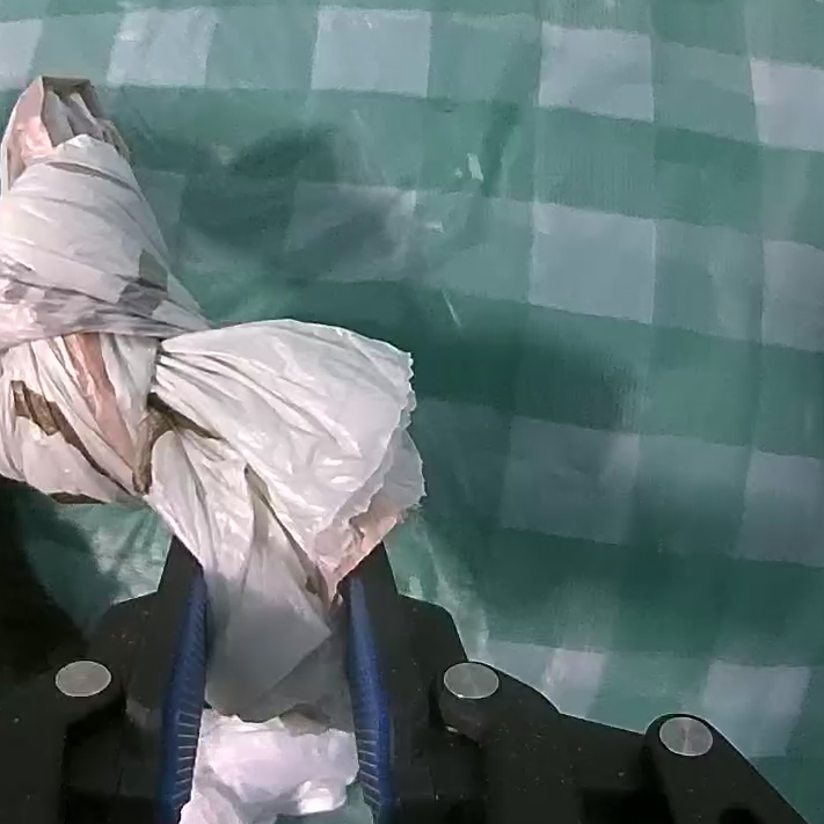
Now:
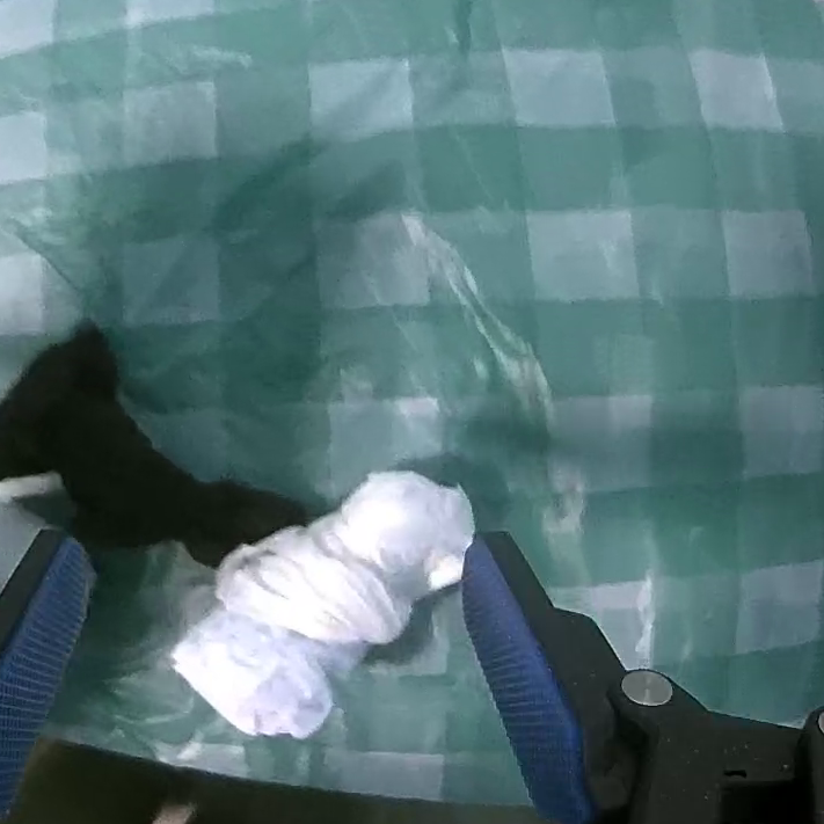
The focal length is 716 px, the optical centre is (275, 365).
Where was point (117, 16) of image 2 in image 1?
[98, 70]
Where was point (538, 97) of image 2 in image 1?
[564, 270]
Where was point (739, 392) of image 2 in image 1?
[710, 666]
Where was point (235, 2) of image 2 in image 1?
[229, 78]
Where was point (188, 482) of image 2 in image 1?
[67, 640]
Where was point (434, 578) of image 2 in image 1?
[301, 808]
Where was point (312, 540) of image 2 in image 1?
hidden
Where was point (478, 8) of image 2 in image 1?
[517, 137]
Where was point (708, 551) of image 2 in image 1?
hidden
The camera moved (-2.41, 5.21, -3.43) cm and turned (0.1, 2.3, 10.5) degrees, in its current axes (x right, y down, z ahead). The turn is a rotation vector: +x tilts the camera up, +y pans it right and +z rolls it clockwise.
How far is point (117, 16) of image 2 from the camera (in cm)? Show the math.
Same point in image 1: (98, 70)
Lens distortion: too large to triangulate
Depth ~ 25.5 cm
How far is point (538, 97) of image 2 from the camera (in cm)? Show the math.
Same point in image 1: (564, 270)
Lens distortion: too large to triangulate
Depth ~ 21.8 cm
